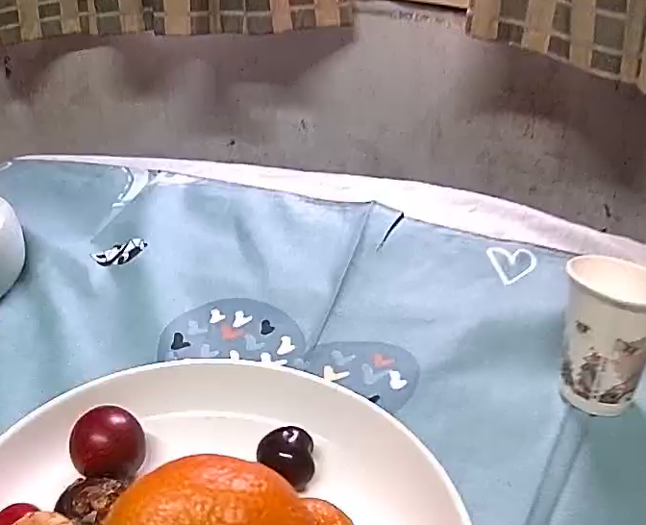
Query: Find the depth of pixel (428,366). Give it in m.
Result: 0.37 m
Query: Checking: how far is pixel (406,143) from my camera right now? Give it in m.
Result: 1.03 m
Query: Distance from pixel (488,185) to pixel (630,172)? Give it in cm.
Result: 26 cm
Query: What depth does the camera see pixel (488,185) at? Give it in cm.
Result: 103 cm
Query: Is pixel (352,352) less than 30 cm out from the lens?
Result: no
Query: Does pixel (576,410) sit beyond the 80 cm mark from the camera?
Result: no
